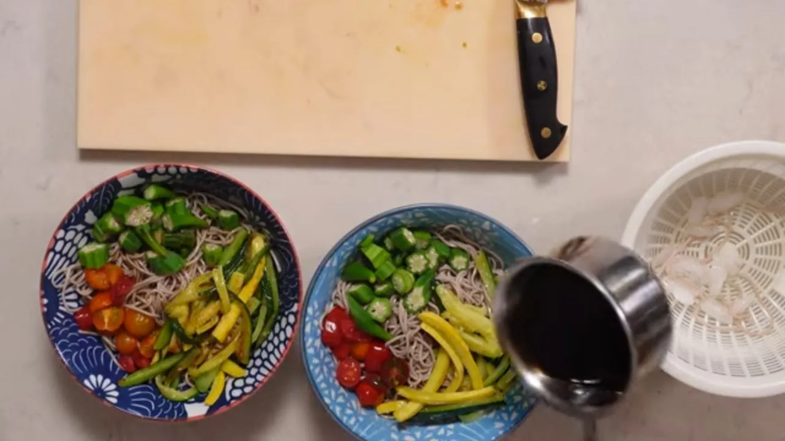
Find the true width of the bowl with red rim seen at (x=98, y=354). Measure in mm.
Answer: Measured across, the bowl with red rim seen at (x=98, y=354) comes to 208 mm.
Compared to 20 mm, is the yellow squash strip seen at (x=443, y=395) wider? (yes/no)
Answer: No.
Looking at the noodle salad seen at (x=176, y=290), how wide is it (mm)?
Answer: The breadth of the noodle salad seen at (x=176, y=290) is about 172 mm.
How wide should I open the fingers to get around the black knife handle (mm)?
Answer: In reality, the black knife handle is 28 mm wide.
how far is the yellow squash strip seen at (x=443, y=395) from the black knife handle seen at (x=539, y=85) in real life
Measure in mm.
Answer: The segment joining the black knife handle seen at (x=539, y=85) and the yellow squash strip seen at (x=443, y=395) has a length of 264 mm.
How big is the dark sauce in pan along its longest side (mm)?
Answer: Along its longest axis, the dark sauce in pan measures 119 mm.
